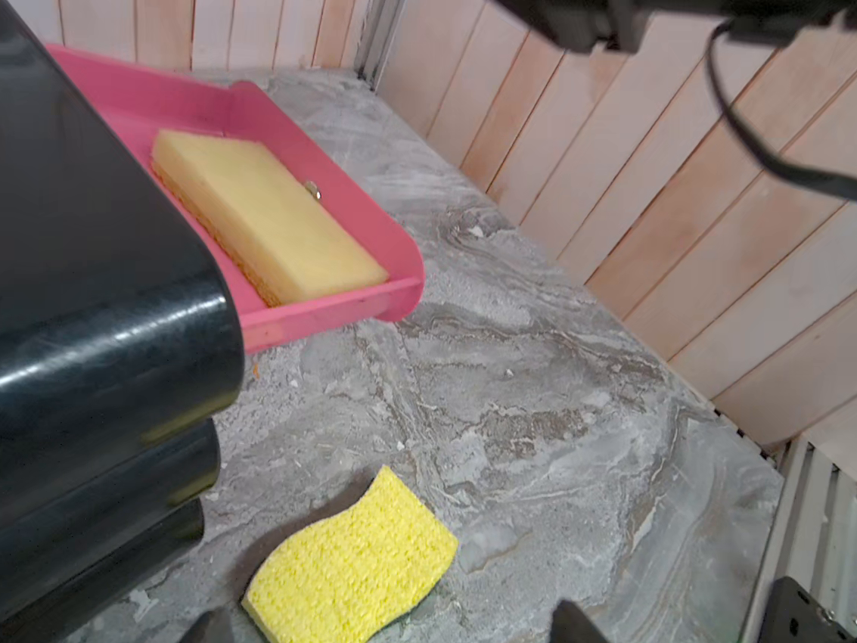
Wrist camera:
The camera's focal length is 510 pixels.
Scanning this photo from bottom to top, which do you reach first, the wavy bright-yellow sponge at 358,567 or the pale yellow sponge at 258,211?
the wavy bright-yellow sponge
In pixel coordinates with the origin at the top-left and y increasing downward, which has the larger y value: the wavy bright-yellow sponge at 358,567 or the pale yellow sponge at 258,211?
the wavy bright-yellow sponge
